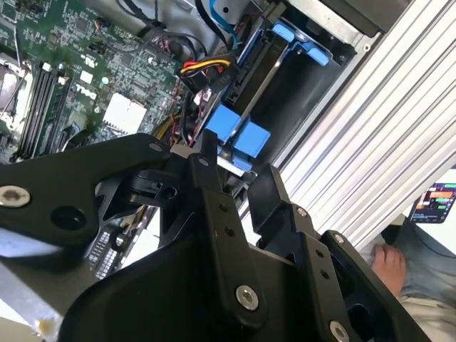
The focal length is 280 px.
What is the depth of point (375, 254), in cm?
74.4
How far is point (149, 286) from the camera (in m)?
0.064
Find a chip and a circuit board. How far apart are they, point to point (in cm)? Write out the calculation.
Chip: pixel (81, 24), depth: about 32.3 cm
Circuit board: pixel (62, 44), depth: about 33.3 cm
Difference in the image plane: about 3.4 cm
Depth difference = 33.3 - 32.3 = 1.0 cm
Straight-line distance = sqrt(difference in the image plane^2 + depth difference^2) = sqrt(3.4^2 + 1.0^2) = 3.5 cm
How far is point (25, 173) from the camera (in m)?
0.068
